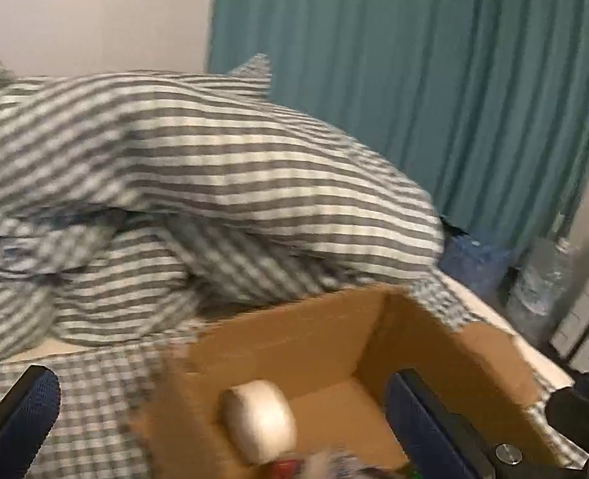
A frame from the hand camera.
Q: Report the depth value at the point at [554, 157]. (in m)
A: 1.76
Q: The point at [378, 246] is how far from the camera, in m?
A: 0.39
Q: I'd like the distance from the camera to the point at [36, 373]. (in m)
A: 0.09
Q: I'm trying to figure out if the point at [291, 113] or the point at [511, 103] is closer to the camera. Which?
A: point at [291, 113]
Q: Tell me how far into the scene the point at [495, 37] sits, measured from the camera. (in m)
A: 1.88
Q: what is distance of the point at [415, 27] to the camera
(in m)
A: 1.76
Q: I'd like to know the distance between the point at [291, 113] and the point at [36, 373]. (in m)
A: 0.52
